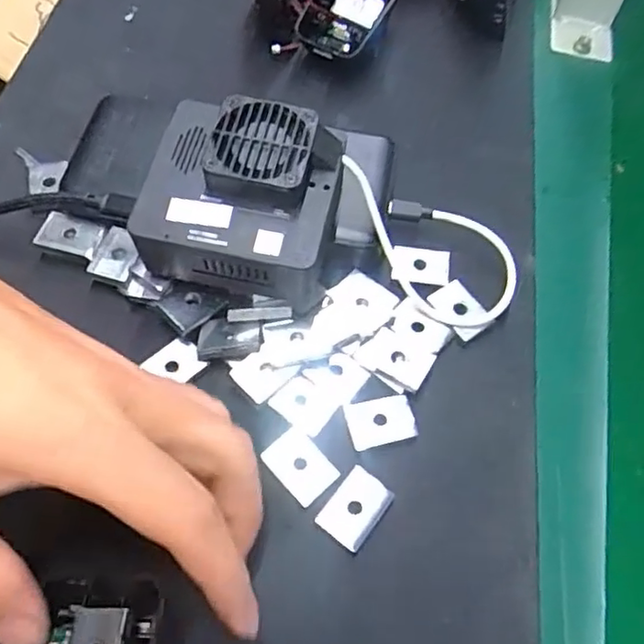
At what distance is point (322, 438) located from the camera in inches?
10.08

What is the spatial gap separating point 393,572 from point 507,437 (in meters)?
0.075

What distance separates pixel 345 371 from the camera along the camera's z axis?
0.892 feet

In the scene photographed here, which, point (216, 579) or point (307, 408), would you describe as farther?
point (307, 408)

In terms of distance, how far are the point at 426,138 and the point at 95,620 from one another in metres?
0.297

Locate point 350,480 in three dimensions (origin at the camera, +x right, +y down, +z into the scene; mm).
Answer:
(12, 63, 248)

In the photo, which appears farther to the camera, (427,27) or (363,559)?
(427,27)

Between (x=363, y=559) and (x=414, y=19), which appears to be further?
(x=414, y=19)

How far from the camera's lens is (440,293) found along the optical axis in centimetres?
29.4

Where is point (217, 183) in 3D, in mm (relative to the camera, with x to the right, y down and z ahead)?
(-41, -55, 243)

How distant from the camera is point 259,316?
0.268 meters

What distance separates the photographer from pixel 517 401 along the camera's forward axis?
27.1cm

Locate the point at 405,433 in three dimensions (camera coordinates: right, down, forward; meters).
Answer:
(0.035, 0.047, 0.259)

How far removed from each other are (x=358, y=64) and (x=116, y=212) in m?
0.176

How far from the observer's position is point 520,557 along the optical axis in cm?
23.8

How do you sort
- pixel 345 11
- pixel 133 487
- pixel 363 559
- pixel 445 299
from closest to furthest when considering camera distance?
pixel 133 487, pixel 363 559, pixel 445 299, pixel 345 11

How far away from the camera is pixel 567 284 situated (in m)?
0.314

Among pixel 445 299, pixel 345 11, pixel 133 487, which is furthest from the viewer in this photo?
pixel 345 11

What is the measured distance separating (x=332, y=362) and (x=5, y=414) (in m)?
0.138

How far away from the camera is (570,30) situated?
403mm

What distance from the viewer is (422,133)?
369mm

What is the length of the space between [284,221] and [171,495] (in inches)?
4.59

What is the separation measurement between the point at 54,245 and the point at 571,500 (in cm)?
25.4
